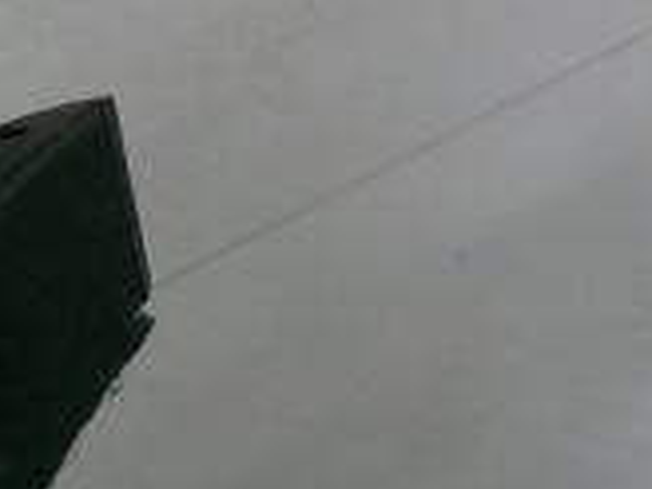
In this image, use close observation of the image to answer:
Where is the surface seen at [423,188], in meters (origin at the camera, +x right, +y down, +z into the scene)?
(0.020, -0.011, 0.175)

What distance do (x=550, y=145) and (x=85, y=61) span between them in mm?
97

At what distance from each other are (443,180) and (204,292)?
0.166ft

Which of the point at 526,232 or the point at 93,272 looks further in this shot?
the point at 526,232

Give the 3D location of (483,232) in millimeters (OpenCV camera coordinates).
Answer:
(32, -2, 171)

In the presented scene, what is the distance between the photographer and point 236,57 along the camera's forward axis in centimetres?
18.8

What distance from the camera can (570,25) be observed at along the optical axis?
18.7cm

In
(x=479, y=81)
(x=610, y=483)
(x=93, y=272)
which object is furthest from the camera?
(x=479, y=81)

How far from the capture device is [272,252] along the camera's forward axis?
6.77 inches

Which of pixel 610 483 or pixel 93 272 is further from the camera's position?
pixel 610 483

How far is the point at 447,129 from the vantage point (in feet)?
0.59

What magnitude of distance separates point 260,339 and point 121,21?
76 millimetres

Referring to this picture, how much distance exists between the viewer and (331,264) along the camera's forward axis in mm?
170

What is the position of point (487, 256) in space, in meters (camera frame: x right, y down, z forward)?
(0.032, 0.002, 0.169)

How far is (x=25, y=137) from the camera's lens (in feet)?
0.27

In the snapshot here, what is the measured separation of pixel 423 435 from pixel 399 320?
0.02 meters

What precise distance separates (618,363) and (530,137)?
51 mm

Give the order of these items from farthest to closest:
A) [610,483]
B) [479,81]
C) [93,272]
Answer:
[479,81] → [610,483] → [93,272]

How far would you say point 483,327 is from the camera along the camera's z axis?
0.16 metres

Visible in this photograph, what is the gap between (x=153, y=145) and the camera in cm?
18.2

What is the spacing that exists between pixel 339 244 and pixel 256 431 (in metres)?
0.04

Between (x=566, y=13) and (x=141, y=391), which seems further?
(x=566, y=13)

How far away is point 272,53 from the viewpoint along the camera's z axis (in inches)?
7.41
